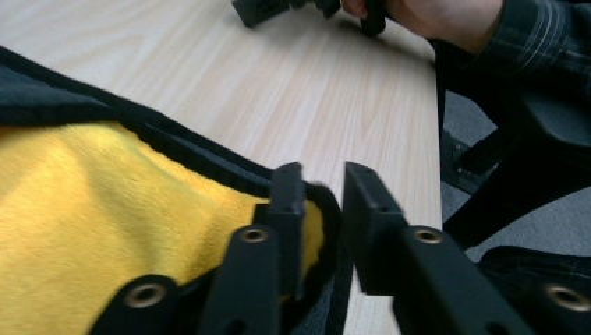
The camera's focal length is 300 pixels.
Is the spot at (287, 122) or is the spot at (16, 183) the farther one from the camera?
The spot at (287, 122) is further away.
What's the z-distance of the cloth at (89, 229) from the camera?
Looks like 4.9 inches.
What distance is the spot at (219, 14) from the camera at?
9.7 inches, roughly.
For the spot at (88, 253) and the spot at (410, 217), whose distance to the camera is larger?
The spot at (410, 217), it's more distant.
Give the depth of the spot at (215, 309) relative to the camera.
Close to 2.0 inches.
Find the distance between the cloth at (89, 229) and the spot at (88, 253).
roughly 0.4 inches
Camera-to-spot at (91, 189) range?
It's roughly 5.2 inches from the lens.
